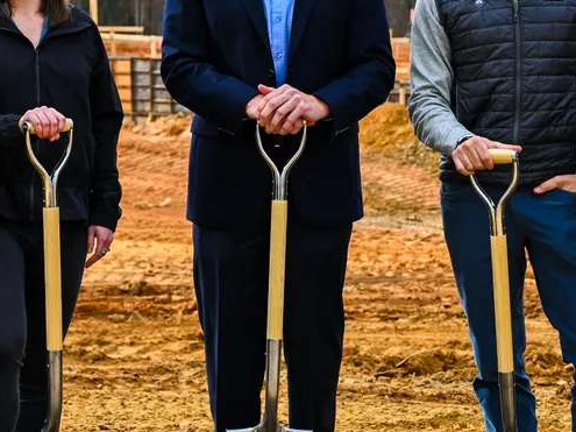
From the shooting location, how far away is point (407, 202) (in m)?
19.4

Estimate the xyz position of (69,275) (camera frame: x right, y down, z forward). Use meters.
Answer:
(-0.76, 0.20, 5.24)

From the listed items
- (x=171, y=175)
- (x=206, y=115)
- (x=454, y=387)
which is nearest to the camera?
(x=206, y=115)

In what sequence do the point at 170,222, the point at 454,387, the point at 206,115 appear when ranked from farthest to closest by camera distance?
the point at 170,222 → the point at 454,387 → the point at 206,115

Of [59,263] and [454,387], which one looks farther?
[454,387]

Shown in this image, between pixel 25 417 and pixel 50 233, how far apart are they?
2.66ft

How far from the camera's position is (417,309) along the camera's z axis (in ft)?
39.4

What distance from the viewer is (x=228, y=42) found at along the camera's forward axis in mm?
5047

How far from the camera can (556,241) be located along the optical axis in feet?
16.5

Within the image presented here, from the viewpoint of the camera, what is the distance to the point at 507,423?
4930 millimetres

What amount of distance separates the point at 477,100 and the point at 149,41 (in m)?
31.1

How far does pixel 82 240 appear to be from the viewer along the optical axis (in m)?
5.26

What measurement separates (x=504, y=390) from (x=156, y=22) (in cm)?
5587

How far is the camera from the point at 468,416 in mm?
8404

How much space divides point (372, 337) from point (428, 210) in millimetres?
8326

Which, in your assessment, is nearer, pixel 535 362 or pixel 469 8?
pixel 469 8

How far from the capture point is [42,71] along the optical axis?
5193 millimetres

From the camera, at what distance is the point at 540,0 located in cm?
502

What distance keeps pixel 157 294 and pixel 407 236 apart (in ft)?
14.4

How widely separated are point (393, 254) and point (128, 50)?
24345 millimetres

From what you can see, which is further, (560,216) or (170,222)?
(170,222)

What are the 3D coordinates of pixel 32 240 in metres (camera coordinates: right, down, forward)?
(-0.88, 0.08, 5.17)

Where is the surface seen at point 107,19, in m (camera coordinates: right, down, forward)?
(-7.17, -7.82, 59.80)
